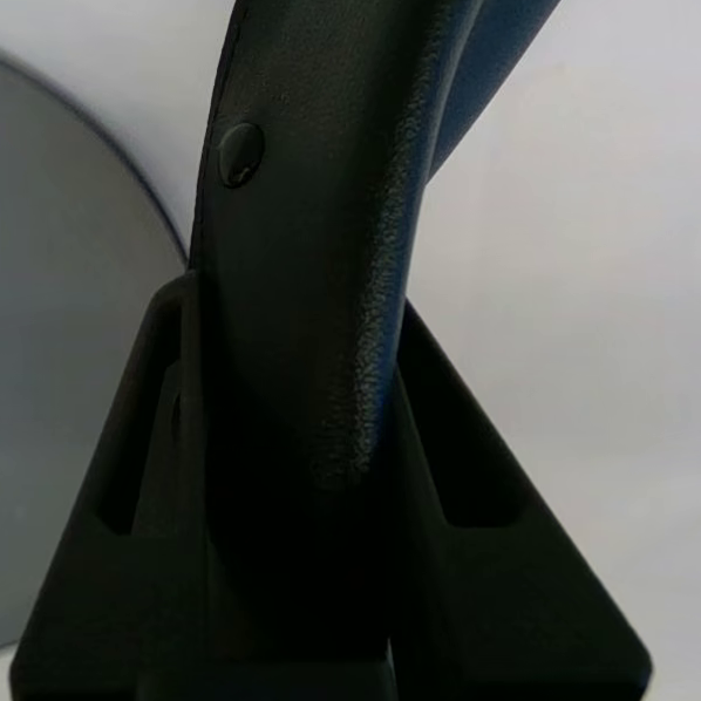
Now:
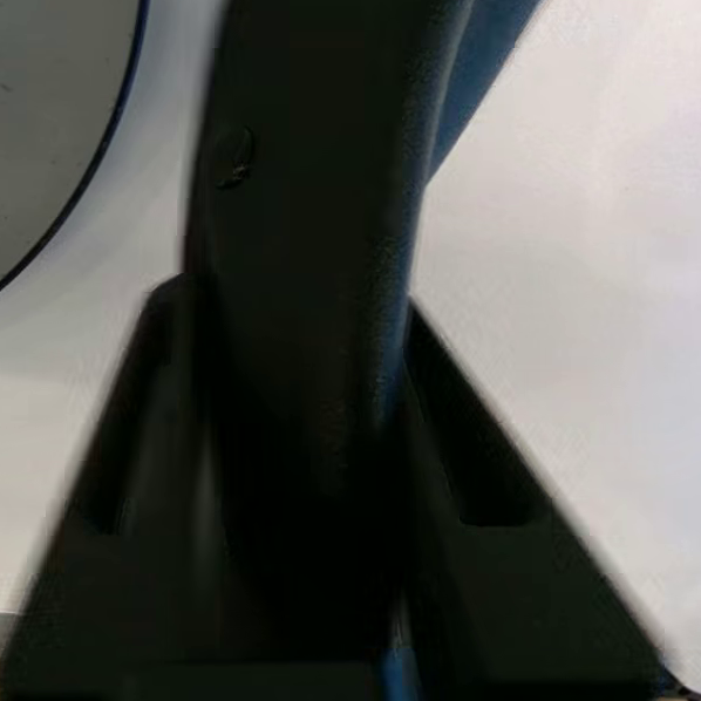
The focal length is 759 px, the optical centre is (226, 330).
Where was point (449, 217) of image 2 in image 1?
hidden
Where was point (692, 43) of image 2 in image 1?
[631, 286]
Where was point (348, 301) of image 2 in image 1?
on the gripper
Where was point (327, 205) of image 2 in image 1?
on the gripper
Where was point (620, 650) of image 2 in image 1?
on the gripper
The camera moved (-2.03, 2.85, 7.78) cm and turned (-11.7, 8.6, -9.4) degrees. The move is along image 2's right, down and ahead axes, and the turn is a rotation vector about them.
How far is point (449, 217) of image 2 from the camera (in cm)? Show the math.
Match in image 1: hidden, so can't triangulate
Depth by eye: about 22.8 cm
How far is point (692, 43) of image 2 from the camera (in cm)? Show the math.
Match in image 1: (631, 286)
Lens distortion: small
Corrected for the turn = (631, 286) rotated by (11.7, -8.6, 9.4) degrees = (516, 191)
Parallax in x = 516 - 692 = -176 px
Pixels from centre = 516 - 226 = 290 px
Depth = (focal length * move right - pixels from centre * move ahead) / parallax = (759 * (-2.03) - 290 * 7.78) / (-176) = (-1540.77 - 2256.2) / (-176) = -3796.97 / (-176) = 21.6 cm
